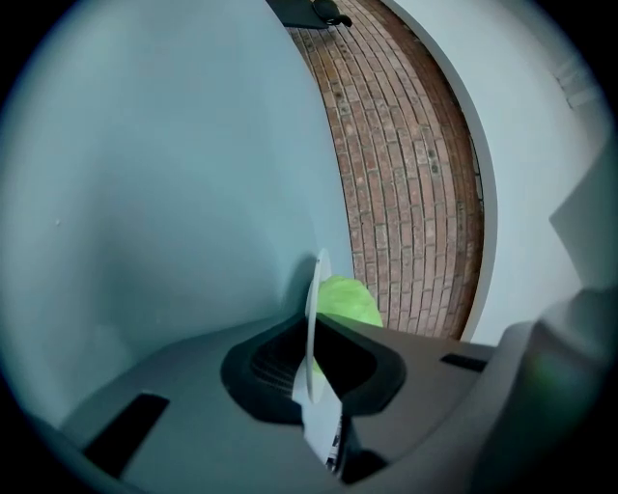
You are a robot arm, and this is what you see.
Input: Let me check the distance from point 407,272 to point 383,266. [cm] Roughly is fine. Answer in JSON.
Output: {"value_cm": 12}
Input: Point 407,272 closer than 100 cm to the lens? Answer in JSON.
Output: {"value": true}
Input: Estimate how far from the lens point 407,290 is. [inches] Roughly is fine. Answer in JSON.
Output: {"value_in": 25}
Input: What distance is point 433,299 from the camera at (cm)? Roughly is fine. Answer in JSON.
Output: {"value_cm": 60}
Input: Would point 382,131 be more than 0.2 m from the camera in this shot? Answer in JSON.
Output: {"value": true}
